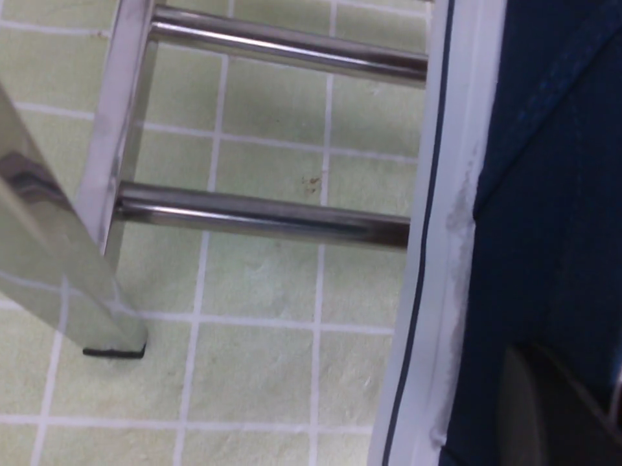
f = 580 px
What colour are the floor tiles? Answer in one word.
Green
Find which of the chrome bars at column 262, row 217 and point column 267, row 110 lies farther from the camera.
Point column 267, row 110.
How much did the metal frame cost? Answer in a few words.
Can't tell from the photo.
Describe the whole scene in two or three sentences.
The camera looks down at a pale green tiled floor with light grout lines. A shiny metal frame with round bars stands on the left, and dark blue fabric fills the right side beside a whitish strip with a dark line along it. A blurry dark shape is at the lower right.
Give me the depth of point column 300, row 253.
24.5 cm.
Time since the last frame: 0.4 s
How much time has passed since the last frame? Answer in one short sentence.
It has been 0.4 s since the last frame.
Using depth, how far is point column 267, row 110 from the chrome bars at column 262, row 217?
10.5 cm.
